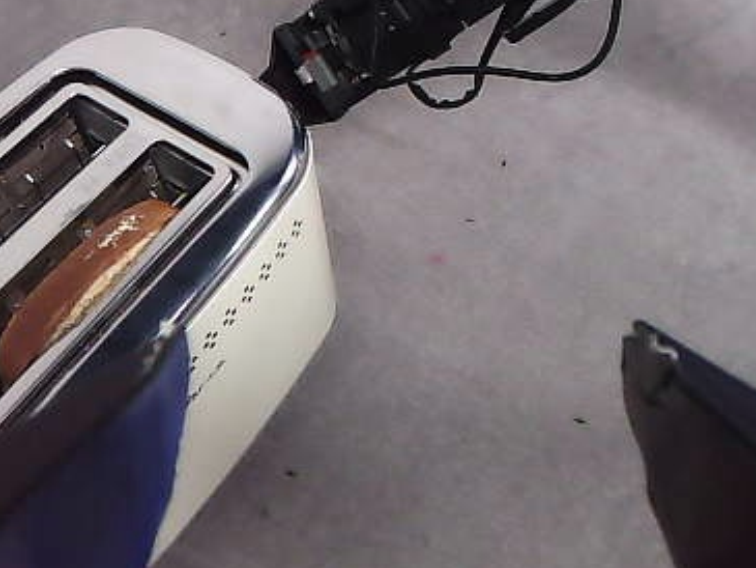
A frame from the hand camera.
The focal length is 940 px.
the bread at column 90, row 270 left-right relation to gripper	left
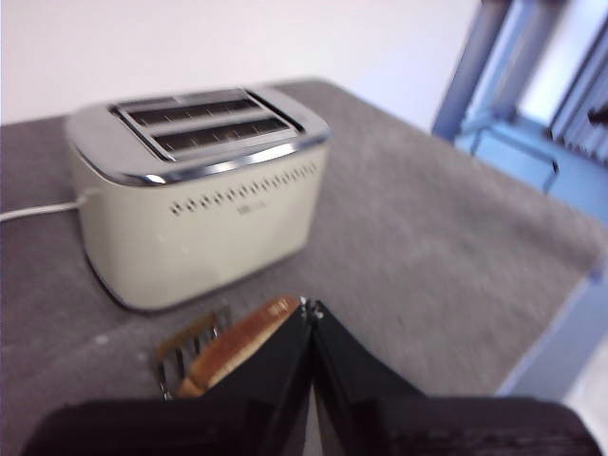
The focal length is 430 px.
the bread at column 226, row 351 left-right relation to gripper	left
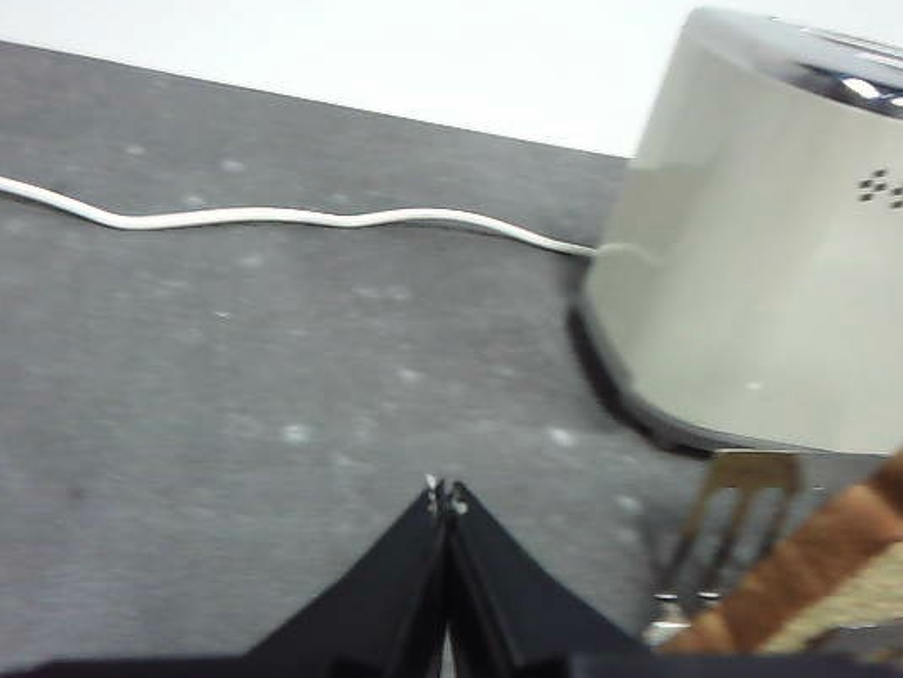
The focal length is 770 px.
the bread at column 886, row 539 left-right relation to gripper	right
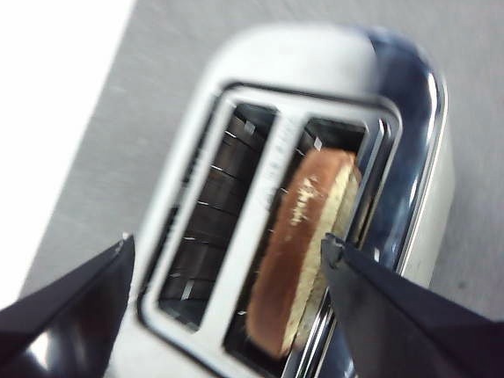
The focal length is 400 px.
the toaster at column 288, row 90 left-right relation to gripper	right
